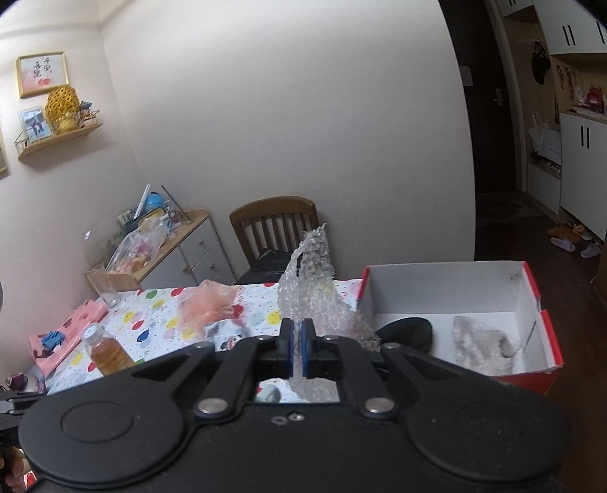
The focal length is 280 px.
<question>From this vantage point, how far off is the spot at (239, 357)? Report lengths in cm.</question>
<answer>8.3 cm</answer>
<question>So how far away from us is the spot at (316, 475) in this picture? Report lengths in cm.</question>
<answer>3.7 cm</answer>
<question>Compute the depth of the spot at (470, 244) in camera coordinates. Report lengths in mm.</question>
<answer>1189 mm</answer>
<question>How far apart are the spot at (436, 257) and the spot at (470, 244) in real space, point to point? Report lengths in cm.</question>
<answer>19.0 cm</answer>
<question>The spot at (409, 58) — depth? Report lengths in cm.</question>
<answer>84.3 cm</answer>
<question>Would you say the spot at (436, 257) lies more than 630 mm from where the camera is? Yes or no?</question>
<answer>yes</answer>
